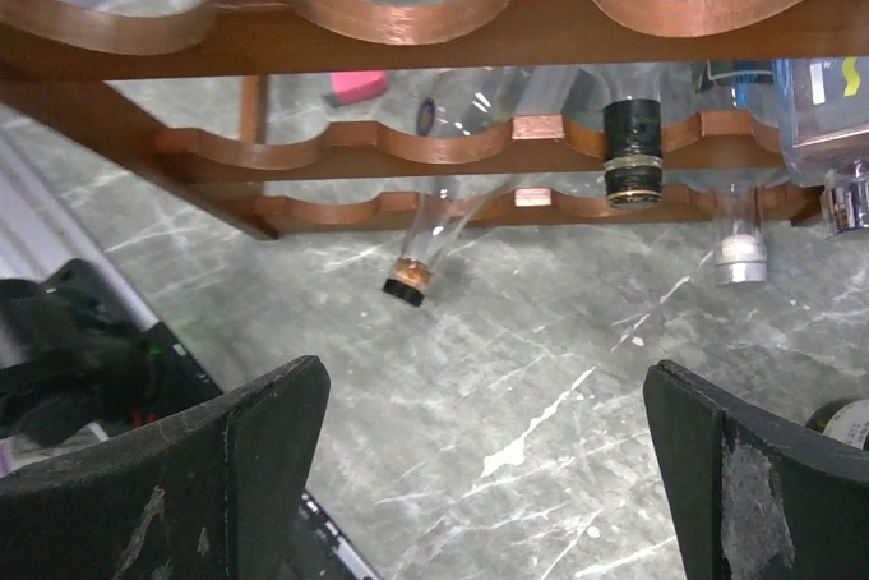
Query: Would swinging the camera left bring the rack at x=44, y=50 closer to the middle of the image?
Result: yes
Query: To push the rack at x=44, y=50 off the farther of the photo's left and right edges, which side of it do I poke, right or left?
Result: left
